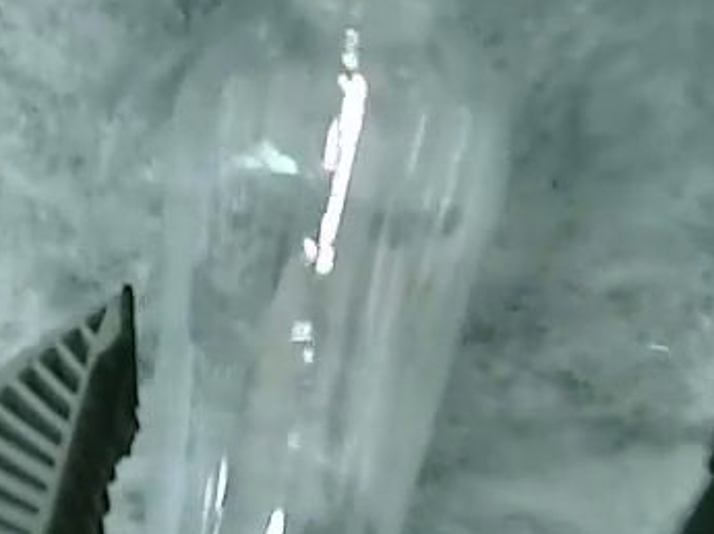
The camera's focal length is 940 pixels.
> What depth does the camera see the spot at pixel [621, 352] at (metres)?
~0.175 metres.
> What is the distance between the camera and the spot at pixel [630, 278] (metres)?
~0.166 metres.
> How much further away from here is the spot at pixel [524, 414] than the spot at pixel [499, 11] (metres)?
~0.047 metres.
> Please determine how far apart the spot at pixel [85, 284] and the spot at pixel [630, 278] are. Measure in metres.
~0.091 metres.
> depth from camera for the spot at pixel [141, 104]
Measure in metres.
~0.135 metres.
